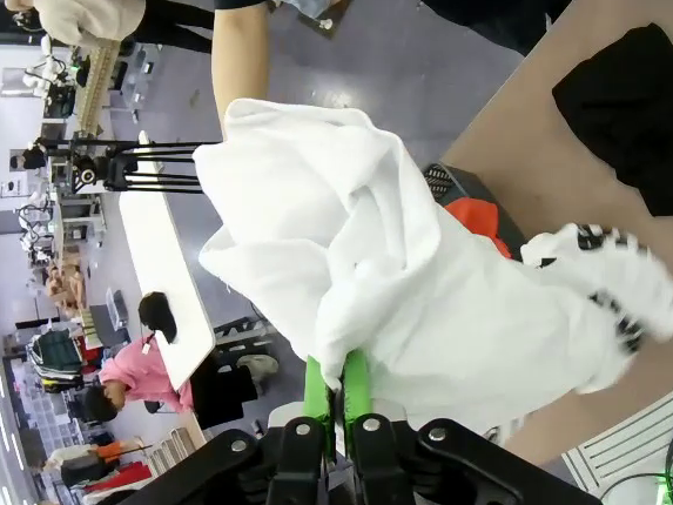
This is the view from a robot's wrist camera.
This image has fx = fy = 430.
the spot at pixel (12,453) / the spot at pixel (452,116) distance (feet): 23.9
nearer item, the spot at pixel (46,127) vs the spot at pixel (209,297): spot at pixel (209,297)
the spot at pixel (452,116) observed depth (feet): 5.6
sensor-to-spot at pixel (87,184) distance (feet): 3.6
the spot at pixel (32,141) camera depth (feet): 18.8
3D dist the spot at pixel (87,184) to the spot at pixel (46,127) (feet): 21.3
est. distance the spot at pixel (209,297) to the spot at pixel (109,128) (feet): 11.1
